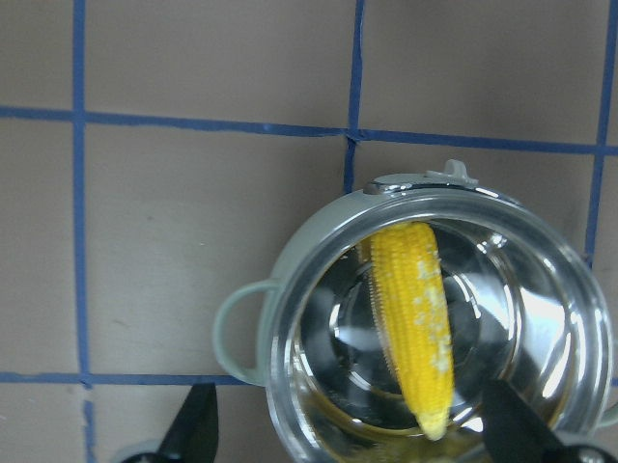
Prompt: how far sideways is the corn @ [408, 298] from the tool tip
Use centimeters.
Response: right by 6.5 cm

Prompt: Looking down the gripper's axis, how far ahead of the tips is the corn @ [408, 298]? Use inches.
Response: ~7.6 in

